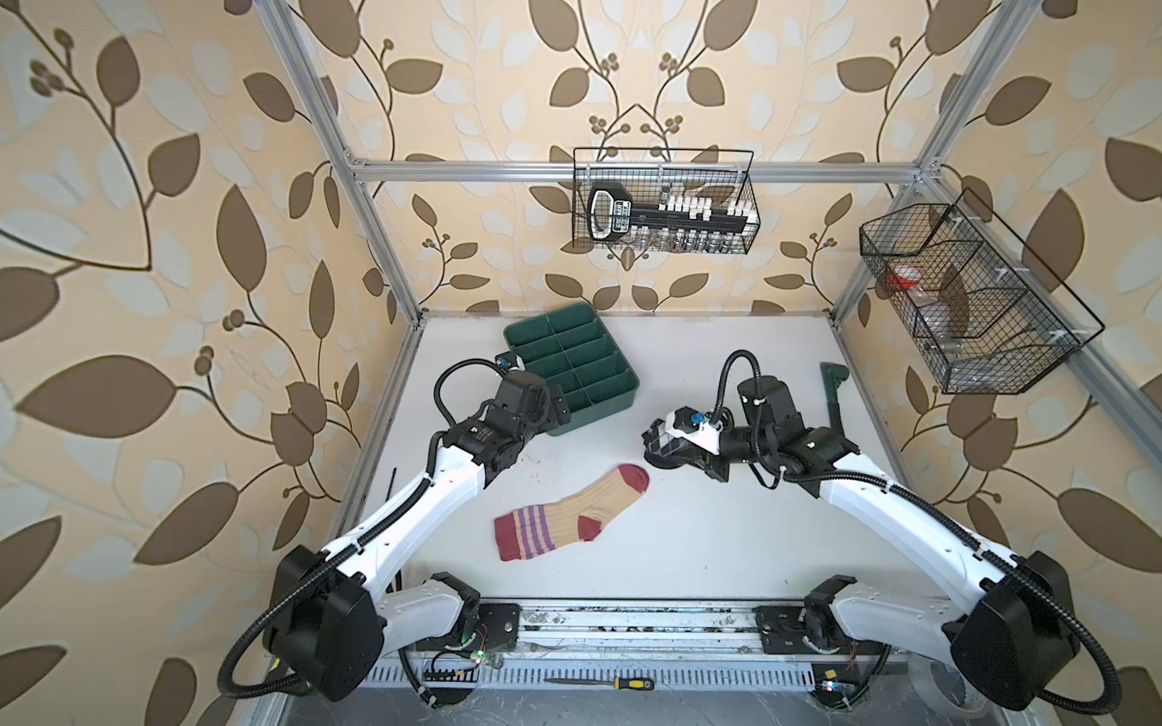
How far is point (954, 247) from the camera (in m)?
0.818
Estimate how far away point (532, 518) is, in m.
0.867
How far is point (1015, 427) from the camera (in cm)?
73.7
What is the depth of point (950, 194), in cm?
86.5
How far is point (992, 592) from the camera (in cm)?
40.7
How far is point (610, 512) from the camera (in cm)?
87.6
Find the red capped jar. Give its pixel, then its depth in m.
(907, 277), 0.817 m
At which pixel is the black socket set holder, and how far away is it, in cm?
(612, 215), 85.1 cm
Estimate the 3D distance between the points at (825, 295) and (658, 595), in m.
0.895
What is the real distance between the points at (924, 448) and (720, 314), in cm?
56.3
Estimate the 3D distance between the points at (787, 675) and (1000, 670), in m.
0.382
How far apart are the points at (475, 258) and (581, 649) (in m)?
0.873
